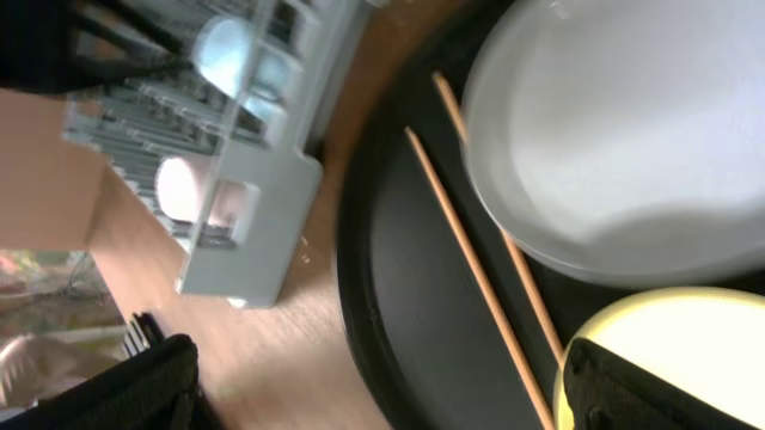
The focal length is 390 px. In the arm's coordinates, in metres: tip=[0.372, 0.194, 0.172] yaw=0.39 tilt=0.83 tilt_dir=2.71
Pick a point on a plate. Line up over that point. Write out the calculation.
Plate: pixel (634, 133)
Spot straight below the gripper: (556, 306)
Error right in the image ≈ 0.048 m
Error up in the image ≈ 0.098 m
Image right, in the arm's axes = (cos(yaw), sin(yaw)) = (cos(0.39), sin(0.39)) = (0.925, 0.380)
Image up, in the arm's axes = (-sin(yaw), cos(yaw)) = (-0.380, 0.925)
Move = error right * image right + error up * image up = 0.048 * (0.925, 0.380) + 0.098 * (-0.380, 0.925) = (0.007, 0.109) m
New position = tip + move = (0.372, 0.194) + (0.007, 0.109) = (0.379, 0.303) m
Distance to move = sqrt(0.007^2 + 0.109^2) = 0.109 m
Lined up to begin with (within 0.02 m)? 0.109 >= 0.02, so no
